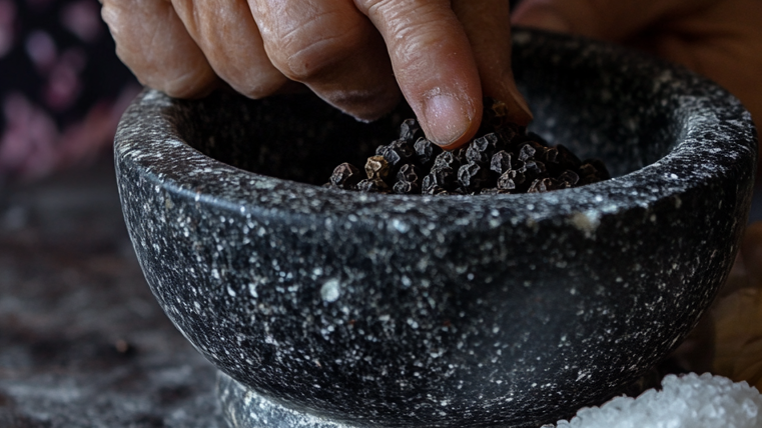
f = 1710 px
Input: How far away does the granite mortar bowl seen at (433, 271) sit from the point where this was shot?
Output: 0.382 m
